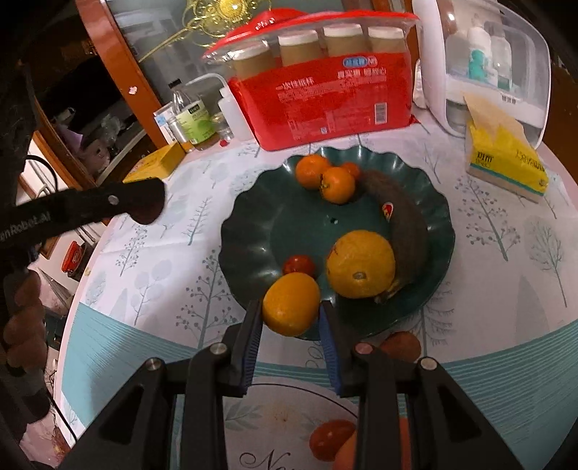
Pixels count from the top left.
After a left-right mirror of this image, would the dark overripe banana sit in the left or right half?
[A] left
[B] right
Answer: A
If I push the dark overripe banana from its left side, will it move toward the centre or away from the centre of the photo?
[A] away from the centre
[B] toward the centre
Answer: A
